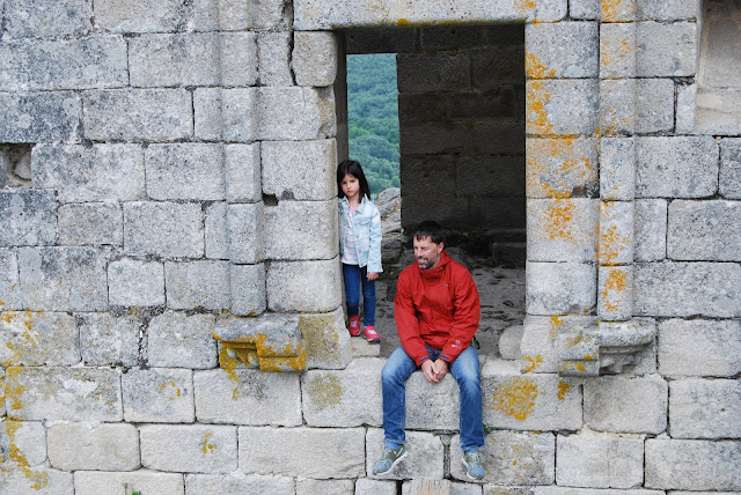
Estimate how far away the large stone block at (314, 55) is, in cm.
595.3
